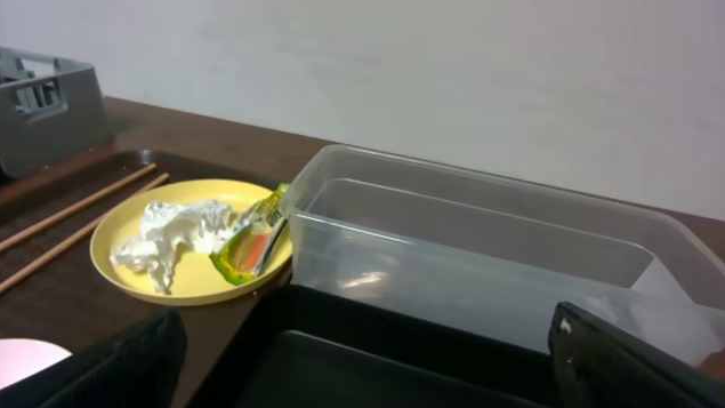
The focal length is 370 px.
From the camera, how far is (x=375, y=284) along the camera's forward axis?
271mm

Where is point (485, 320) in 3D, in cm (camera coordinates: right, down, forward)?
(8.5, 8.1, 25.7)

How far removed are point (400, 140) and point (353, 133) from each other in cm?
7.9

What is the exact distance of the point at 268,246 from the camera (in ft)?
1.133

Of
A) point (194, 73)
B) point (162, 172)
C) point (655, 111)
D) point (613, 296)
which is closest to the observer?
point (613, 296)

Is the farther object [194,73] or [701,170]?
[194,73]

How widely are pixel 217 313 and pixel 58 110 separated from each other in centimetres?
37.7

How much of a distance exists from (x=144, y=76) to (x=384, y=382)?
67.2 centimetres

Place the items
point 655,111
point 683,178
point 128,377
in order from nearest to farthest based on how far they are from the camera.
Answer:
1. point 128,377
2. point 655,111
3. point 683,178

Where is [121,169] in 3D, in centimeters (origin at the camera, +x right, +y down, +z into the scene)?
(-30.3, -4.3, 46.0)

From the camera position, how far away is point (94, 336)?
0.855ft

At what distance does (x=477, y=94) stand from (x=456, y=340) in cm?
39.7

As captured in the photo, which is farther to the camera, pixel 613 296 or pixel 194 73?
pixel 194 73

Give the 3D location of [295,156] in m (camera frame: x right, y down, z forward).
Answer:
(-0.103, -0.074, 0.568)

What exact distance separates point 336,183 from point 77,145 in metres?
0.395

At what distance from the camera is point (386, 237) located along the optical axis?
246mm

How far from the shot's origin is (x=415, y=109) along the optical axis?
575 millimetres

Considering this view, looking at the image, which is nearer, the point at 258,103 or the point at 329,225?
the point at 329,225

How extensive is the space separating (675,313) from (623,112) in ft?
1.254

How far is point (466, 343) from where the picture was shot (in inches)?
10.09

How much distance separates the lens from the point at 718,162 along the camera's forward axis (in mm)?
513

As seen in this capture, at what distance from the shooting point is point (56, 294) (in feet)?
0.941

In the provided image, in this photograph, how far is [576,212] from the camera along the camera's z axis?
334 mm
